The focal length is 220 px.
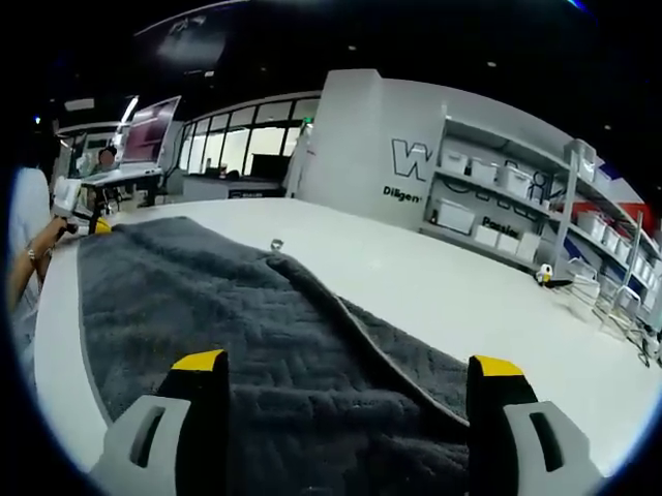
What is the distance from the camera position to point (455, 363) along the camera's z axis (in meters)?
0.186

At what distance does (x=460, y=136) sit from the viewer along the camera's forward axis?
6.593 ft

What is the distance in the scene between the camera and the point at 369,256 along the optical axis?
48.1cm

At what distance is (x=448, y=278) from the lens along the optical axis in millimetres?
457

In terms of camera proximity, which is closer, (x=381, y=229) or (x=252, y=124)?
(x=381, y=229)

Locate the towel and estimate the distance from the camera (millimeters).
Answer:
[207, 300], 201 millimeters

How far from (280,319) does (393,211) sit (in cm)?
263.1

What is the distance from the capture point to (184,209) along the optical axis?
1.844 feet

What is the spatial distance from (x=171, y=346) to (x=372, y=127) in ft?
9.757

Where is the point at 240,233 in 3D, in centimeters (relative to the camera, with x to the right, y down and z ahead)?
(-23.1, -5.6, 44.6)

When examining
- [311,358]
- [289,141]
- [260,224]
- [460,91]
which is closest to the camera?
[311,358]

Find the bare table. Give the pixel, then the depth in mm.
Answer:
(434,279), 431 mm

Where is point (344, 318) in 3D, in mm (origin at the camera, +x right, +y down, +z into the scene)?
(0, 62, 219)

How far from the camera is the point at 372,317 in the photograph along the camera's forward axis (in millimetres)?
235

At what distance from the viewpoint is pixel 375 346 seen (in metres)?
0.186

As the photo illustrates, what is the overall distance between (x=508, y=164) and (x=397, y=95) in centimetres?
165.9

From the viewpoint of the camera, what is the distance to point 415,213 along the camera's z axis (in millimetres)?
2560

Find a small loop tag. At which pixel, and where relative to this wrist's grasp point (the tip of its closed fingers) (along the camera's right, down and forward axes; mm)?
[277,245], offset (-130, -78, 249)

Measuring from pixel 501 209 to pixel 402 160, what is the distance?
1361 mm

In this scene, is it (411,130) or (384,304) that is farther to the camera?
(411,130)
